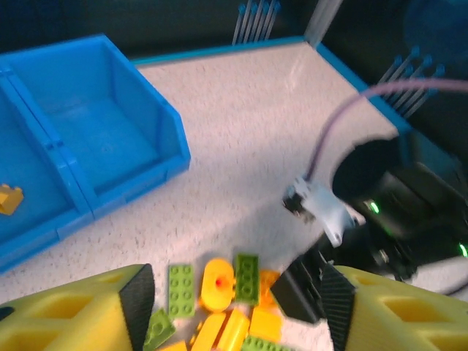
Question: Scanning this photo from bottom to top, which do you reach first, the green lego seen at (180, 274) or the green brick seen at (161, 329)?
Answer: the green brick

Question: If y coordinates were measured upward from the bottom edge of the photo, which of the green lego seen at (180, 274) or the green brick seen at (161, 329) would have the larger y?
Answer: the green lego

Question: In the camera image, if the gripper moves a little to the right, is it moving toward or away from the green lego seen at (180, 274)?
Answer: away from

